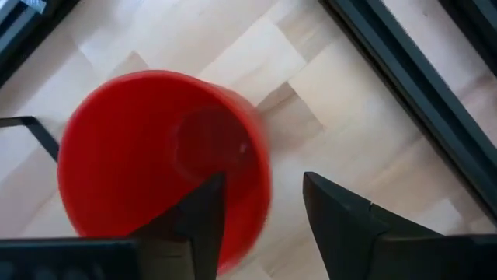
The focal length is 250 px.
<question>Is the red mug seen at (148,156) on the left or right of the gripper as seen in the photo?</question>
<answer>Left.</answer>
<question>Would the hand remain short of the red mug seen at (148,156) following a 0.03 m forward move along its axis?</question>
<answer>yes</answer>
